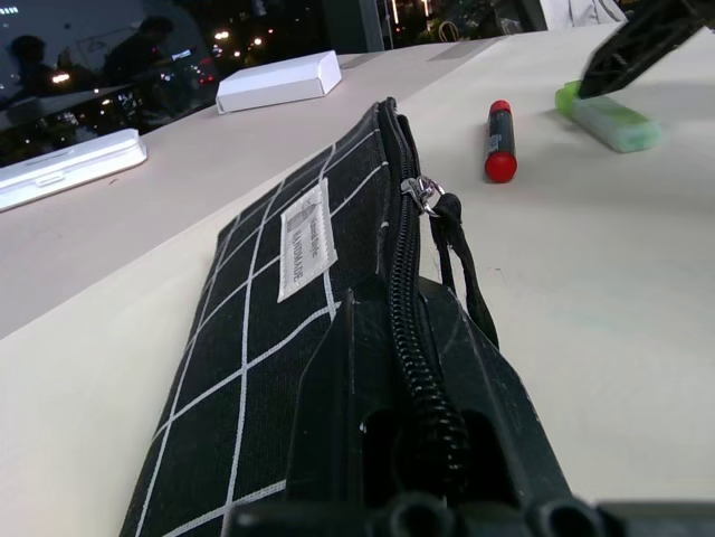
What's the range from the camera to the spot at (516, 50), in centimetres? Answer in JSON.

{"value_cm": 57.0}

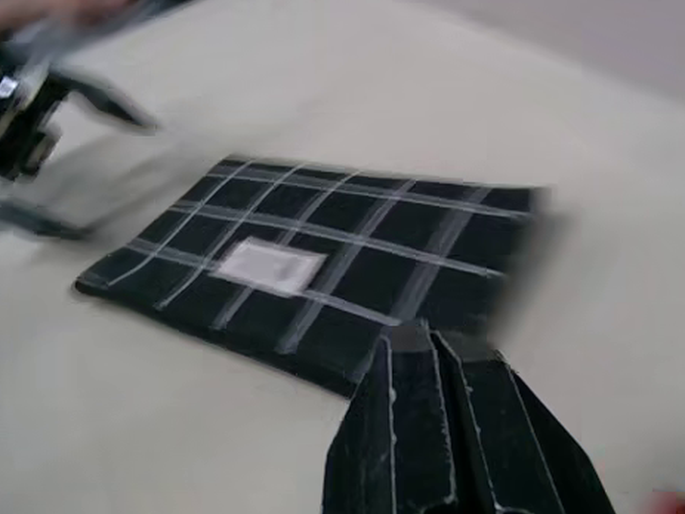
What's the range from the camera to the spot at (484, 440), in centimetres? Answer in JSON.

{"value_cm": 6.3}

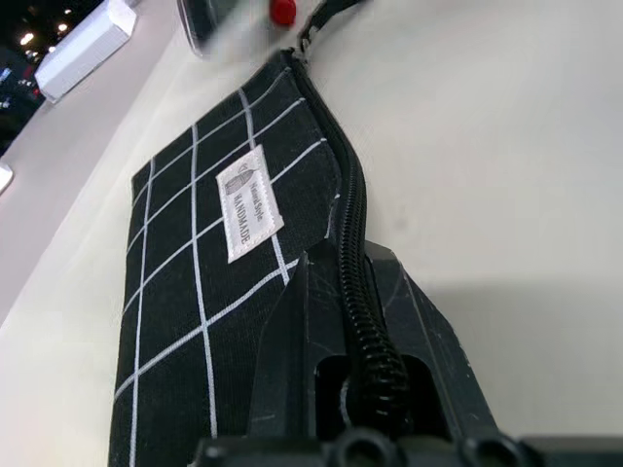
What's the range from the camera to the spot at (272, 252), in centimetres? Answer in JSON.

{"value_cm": 12.4}

